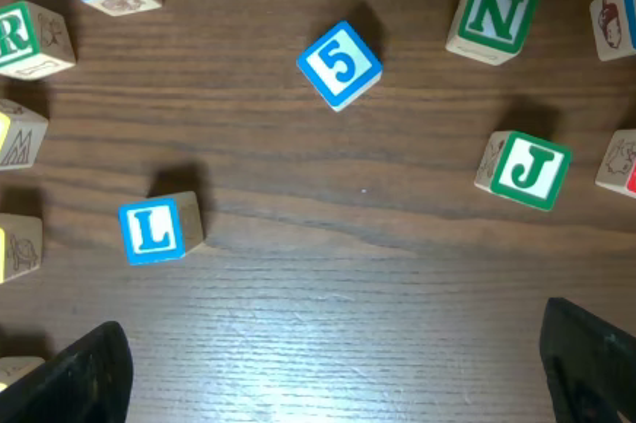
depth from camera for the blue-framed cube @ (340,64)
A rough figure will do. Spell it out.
Two hundred nineteen millimetres.
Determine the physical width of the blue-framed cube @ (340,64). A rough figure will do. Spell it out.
Thirty millimetres.
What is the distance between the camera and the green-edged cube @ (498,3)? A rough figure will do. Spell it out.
Two hundred ten millimetres.
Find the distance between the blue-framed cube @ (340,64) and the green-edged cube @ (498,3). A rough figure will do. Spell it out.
Seventy-five millimetres.
